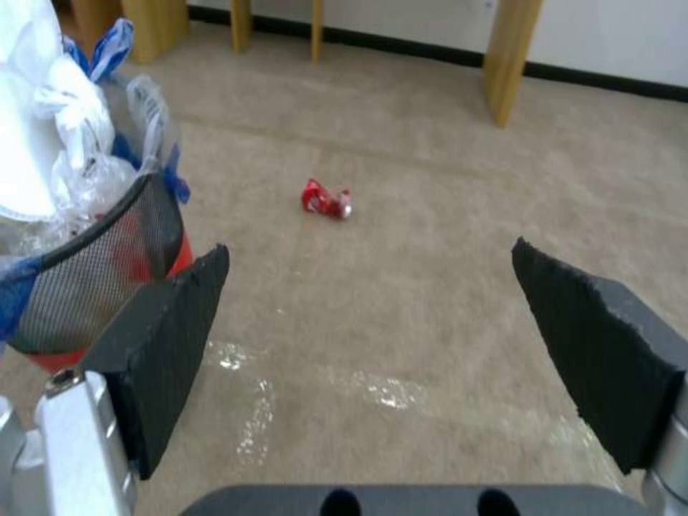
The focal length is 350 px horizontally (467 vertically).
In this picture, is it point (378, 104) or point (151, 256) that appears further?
point (378, 104)

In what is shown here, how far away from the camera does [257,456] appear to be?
0.522 metres

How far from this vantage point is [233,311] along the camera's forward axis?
675 mm

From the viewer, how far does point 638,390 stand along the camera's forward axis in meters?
0.074

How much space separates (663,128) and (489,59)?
0.695 meters

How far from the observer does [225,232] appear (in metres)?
0.806

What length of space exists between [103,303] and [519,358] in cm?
66.3

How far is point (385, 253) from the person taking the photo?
0.805 meters

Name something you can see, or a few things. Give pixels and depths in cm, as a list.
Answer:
- bin (99,250): 29.6 cm

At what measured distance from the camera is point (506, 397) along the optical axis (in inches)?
24.09

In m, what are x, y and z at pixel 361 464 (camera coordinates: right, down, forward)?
(0.026, 0.233, 0.527)

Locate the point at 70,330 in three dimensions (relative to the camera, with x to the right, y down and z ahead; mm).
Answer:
(-241, 47, 305)

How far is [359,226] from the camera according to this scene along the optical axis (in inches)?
33.72

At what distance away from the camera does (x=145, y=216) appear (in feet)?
1.076

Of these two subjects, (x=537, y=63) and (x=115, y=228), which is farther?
(x=537, y=63)

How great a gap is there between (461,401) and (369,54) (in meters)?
1.314

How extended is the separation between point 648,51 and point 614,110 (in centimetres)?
26.4
